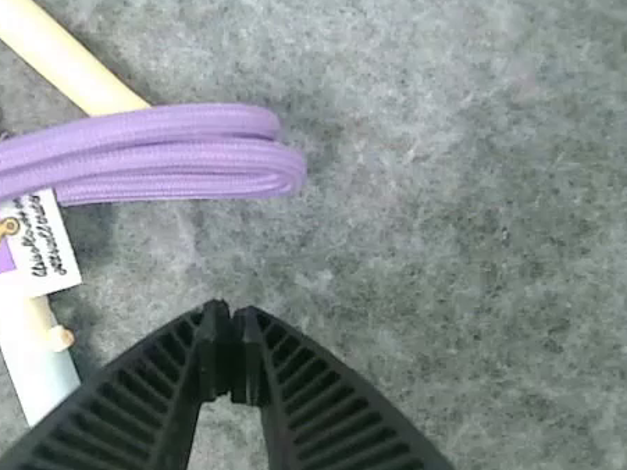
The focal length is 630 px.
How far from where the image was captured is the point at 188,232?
0.469 feet

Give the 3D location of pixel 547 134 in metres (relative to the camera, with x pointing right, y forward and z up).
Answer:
(0.056, 0.152, 0.024)

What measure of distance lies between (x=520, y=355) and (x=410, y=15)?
8.4cm

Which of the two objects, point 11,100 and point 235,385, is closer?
point 235,385

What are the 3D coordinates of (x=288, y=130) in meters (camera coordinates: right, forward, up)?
(-0.006, 0.149, 0.025)

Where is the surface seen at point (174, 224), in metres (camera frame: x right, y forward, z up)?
(-0.032, 0.143, 0.002)

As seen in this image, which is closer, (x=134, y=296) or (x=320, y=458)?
(x=320, y=458)

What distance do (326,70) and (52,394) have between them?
0.097 m

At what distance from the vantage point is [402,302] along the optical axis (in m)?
0.143

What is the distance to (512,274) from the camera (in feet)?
0.483

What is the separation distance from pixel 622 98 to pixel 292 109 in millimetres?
79

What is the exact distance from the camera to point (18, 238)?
0.441 feet

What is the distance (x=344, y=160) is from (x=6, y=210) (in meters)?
0.076

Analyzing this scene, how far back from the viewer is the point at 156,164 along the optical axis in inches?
4.97

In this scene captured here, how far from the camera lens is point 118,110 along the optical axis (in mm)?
143

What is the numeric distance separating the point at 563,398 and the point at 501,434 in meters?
0.017

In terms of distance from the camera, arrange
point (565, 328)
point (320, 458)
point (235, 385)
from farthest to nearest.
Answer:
1. point (565, 328)
2. point (235, 385)
3. point (320, 458)

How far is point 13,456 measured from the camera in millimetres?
85

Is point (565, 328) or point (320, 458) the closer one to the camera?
point (320, 458)

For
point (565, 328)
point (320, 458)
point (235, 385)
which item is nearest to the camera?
point (320, 458)

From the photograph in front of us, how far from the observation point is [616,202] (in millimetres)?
151

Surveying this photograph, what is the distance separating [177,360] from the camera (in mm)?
114

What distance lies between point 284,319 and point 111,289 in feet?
0.130
